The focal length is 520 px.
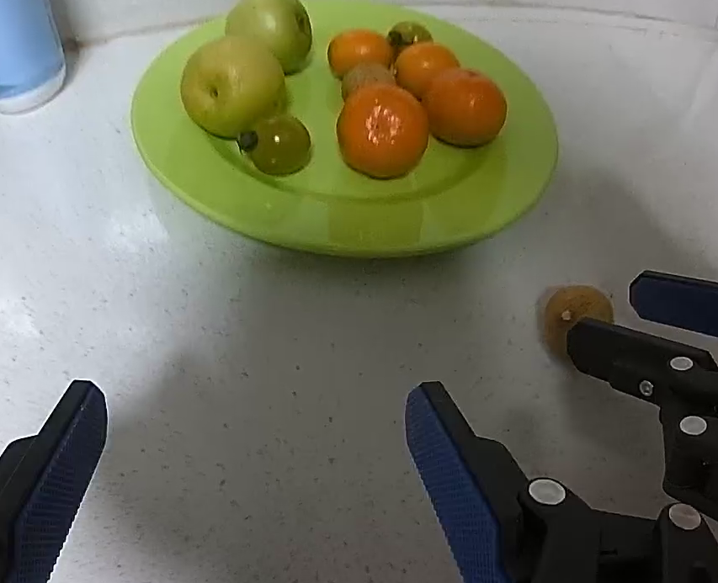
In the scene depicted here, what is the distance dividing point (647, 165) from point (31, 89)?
375 mm

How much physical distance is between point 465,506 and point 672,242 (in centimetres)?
22.7

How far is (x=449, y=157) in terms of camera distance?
0.249 metres

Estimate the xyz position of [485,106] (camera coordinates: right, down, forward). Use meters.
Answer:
(0.063, -0.086, 0.231)

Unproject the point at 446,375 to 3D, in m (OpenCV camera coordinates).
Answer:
(0.033, 0.031, 0.188)

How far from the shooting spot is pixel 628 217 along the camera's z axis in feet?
0.819

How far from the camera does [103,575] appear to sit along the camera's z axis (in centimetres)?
13.1

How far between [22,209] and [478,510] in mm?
236

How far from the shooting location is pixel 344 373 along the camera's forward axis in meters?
0.184

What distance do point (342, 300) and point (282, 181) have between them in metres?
0.064

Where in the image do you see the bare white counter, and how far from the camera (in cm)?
(262, 527), 15.0 cm

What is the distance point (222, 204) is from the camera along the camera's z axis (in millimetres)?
197

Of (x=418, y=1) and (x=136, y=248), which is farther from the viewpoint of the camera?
(x=418, y=1)

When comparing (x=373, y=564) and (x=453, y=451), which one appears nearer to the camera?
(x=453, y=451)

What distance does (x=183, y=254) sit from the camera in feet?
0.673

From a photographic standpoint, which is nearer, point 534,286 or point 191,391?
point 191,391

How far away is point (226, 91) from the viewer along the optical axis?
21.1cm

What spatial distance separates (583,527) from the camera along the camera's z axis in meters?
0.072
